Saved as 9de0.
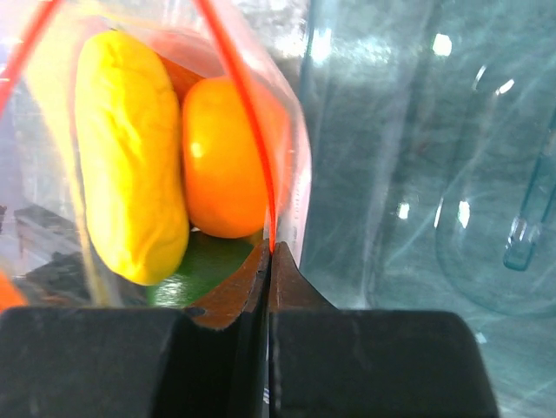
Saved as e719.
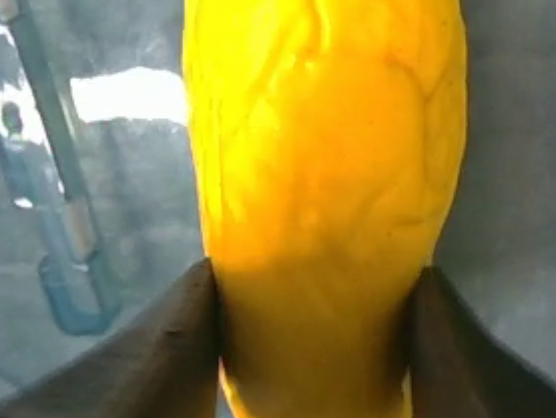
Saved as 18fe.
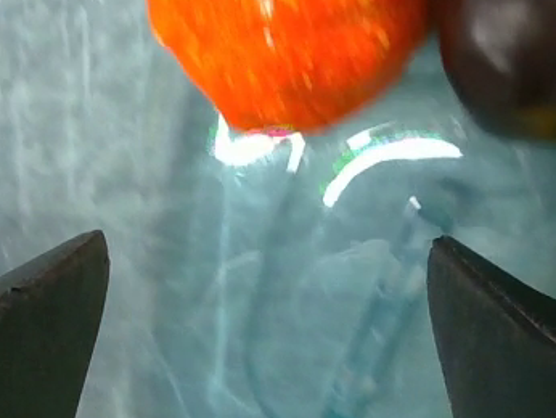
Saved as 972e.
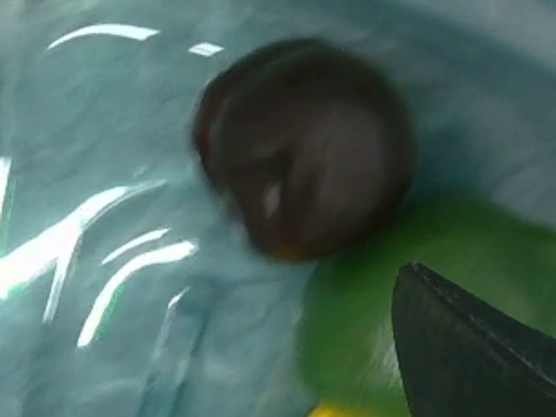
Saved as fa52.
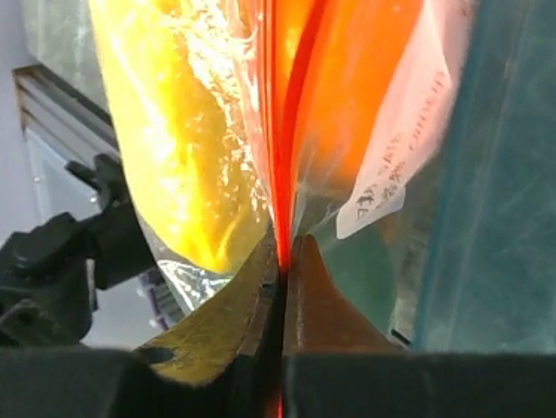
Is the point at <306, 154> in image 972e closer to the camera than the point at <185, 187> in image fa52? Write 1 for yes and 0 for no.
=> 0
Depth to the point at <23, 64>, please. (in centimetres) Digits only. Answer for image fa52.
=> 67.2
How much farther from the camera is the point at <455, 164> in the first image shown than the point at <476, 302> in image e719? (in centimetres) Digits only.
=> 5.1
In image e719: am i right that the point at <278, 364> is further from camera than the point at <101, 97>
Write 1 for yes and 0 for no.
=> 0
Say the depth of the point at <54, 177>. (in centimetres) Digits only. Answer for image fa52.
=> 69.5
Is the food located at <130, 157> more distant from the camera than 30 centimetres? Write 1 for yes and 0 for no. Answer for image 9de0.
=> 0
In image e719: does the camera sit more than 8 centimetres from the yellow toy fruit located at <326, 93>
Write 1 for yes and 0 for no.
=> 1
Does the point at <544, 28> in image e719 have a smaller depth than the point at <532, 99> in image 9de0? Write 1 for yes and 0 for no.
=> 1
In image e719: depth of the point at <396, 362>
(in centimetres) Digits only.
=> 13.7
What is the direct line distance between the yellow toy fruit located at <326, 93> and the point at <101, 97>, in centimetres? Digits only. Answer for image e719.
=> 7.4
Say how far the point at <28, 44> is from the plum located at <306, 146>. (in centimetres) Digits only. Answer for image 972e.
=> 11.0
